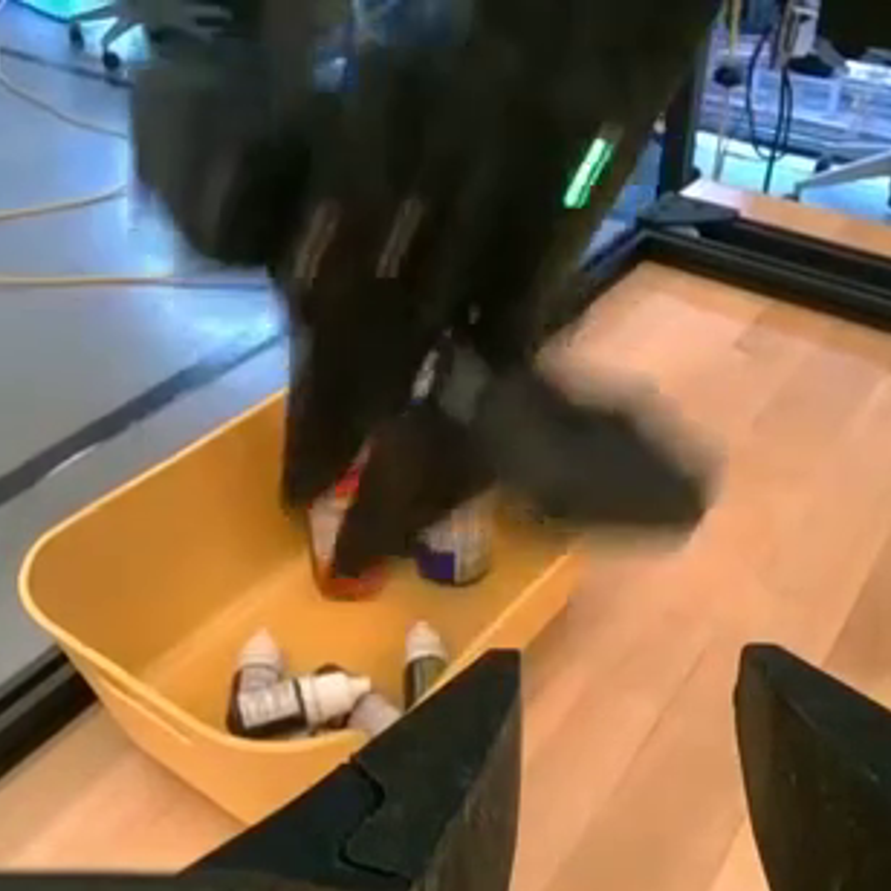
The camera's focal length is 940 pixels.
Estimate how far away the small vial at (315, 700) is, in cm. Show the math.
Physical size ~ 5.1 cm
Opposite edges: (233, 721), (368, 687)
Size in the image = sqrt((368 - 233)**2 + (721 - 687)**2) = 139 px
Distance = focal length * physical size / size in the image = 940 * 5.1 / 139 = 34.5 cm
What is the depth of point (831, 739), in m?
0.080
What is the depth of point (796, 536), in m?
0.465
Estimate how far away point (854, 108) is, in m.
3.056
